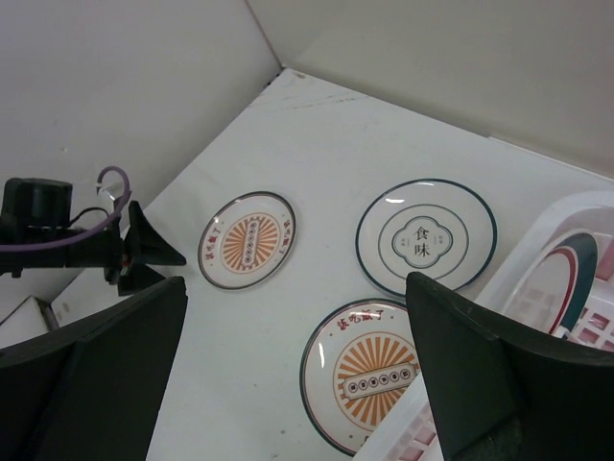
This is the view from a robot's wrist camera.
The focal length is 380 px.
How far should you strafe to line up with the round dark-edged plate near (359, 364) (mm)? Reply in plain English.
Seen from the wrist camera, the round dark-edged plate near (359, 364) is offset from the fingertips by 67 millimetres to the right.
Can you tell me the distance from the gripper's fingers to the pink dish rack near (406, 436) (mm)? Reply in plain English.
Measured from the fingertips, the pink dish rack is 208 millimetres away.
please estimate depth for the round dark-edged plate near (359, 364)
I need it in mm. Reply in plain English.
In this image, the depth of the round dark-edged plate near (359, 364) is roughly 456 millimetres.
